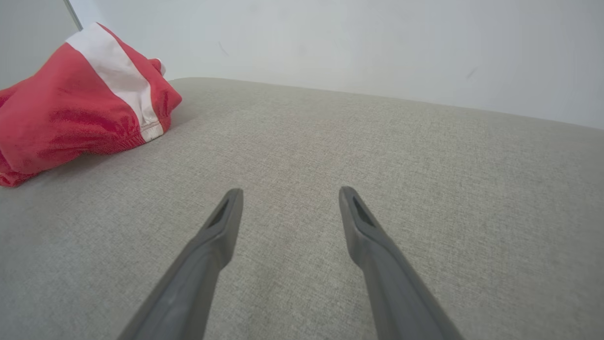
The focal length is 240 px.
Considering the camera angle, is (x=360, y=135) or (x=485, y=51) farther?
(x=485, y=51)

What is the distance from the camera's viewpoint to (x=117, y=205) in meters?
0.209

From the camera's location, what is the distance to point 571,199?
0.150m

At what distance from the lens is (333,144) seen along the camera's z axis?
234 mm

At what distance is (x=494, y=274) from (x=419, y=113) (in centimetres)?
19.2

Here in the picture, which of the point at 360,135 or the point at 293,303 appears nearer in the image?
the point at 293,303

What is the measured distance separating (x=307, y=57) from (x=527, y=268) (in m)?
0.541

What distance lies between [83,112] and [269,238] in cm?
22.4

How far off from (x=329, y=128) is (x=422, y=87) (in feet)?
0.992

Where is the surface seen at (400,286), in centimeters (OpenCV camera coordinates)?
(2.7, 3.2, 6.3)

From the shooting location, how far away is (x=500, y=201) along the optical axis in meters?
0.156

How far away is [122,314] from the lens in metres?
0.134

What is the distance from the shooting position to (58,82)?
0.224 m

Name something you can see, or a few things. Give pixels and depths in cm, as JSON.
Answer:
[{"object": "garment", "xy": [69, 112], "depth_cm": 22.0}]

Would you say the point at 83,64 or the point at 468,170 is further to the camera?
the point at 83,64

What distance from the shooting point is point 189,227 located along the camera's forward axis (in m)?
0.176

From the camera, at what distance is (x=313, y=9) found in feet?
1.642

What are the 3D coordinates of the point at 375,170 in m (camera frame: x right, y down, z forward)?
(0.061, 0.000, 0.198)
